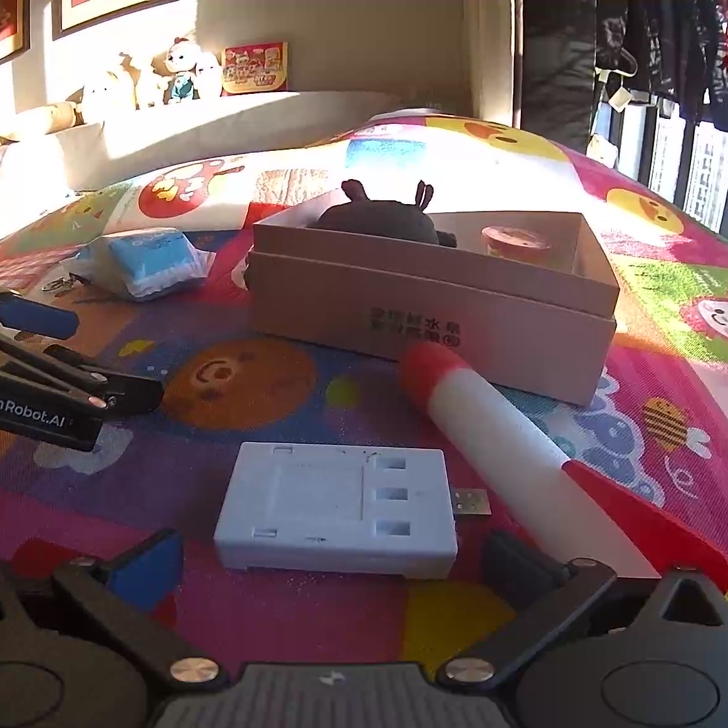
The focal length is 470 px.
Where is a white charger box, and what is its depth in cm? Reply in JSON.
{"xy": [302, 507], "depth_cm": 15.2}
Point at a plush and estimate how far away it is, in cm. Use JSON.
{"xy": [184, 52], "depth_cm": 130.4}
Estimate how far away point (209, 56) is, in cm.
132.6
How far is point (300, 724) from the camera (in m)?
0.04
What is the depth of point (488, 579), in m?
0.12
